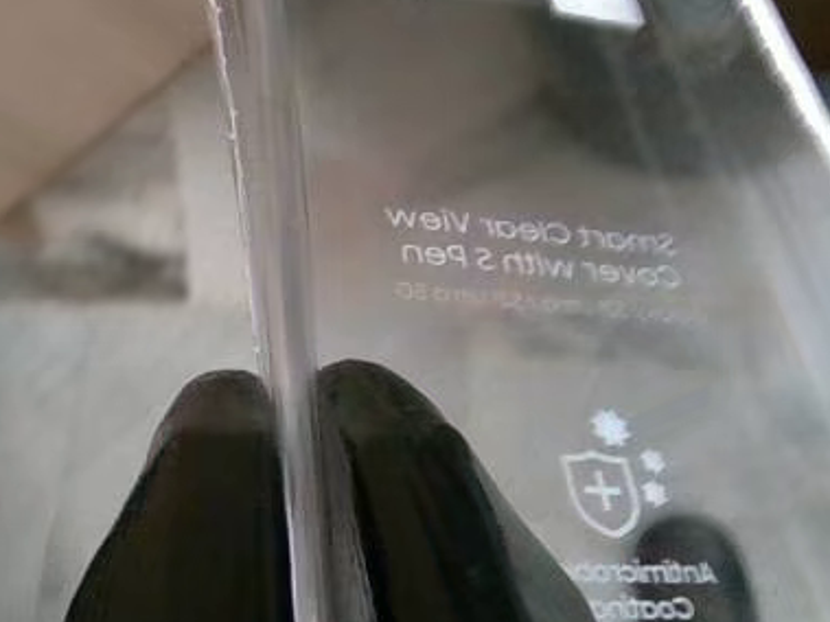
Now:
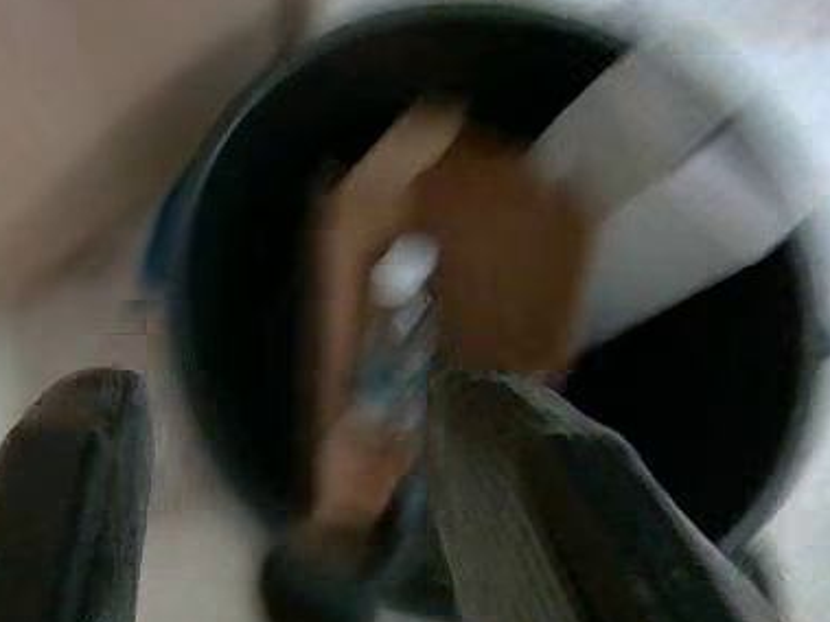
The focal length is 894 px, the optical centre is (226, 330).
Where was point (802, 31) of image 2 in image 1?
out of view
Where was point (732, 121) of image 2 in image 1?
out of view
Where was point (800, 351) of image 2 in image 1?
out of view
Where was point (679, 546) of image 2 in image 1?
on the gripper
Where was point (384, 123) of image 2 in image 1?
out of view
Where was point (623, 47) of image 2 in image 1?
out of view
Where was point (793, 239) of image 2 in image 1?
out of view
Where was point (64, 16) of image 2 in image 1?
out of view
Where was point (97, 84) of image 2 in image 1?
out of view
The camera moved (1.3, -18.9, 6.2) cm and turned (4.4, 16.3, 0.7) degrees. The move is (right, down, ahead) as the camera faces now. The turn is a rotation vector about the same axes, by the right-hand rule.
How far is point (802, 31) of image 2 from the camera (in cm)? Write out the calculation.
In image 1: out of view, so can't triangulate
Depth ≈ 68.2 cm
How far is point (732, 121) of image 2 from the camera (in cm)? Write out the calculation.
In image 1: out of view, so can't triangulate
Depth ≈ 36.7 cm
